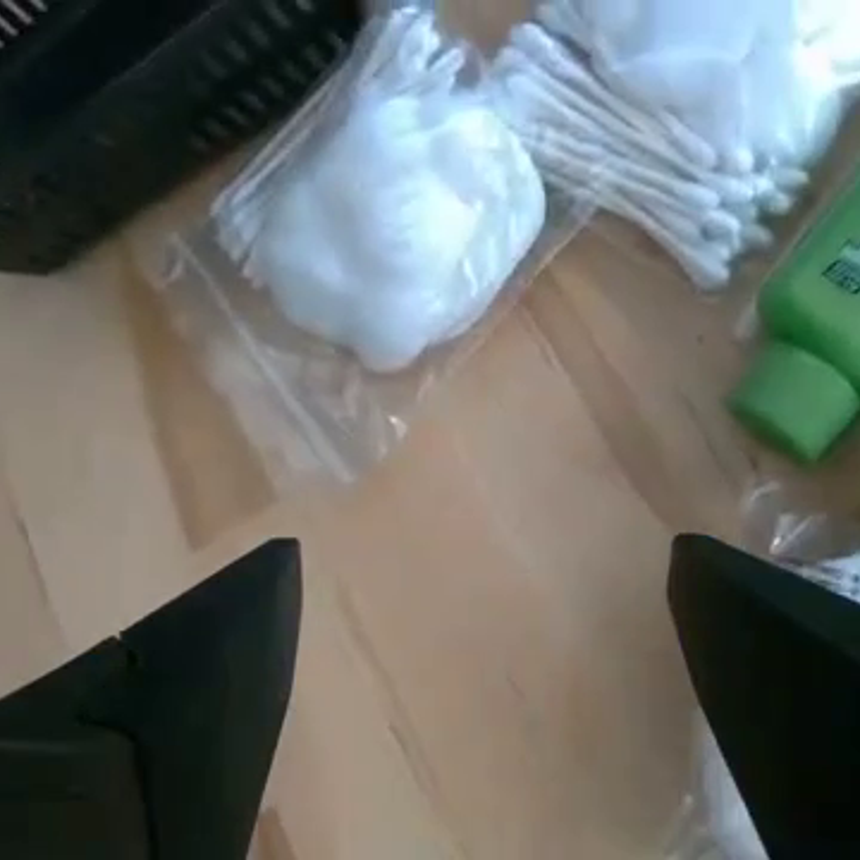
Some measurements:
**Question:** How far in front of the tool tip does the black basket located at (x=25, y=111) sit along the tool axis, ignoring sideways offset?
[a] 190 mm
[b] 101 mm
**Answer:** [a]

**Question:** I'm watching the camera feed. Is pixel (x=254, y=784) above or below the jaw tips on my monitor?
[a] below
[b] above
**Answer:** [a]

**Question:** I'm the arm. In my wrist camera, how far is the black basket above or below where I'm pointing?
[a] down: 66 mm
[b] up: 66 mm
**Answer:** [b]

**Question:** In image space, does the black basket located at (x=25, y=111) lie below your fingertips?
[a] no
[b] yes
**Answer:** [a]

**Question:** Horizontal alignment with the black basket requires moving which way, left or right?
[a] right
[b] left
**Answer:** [b]

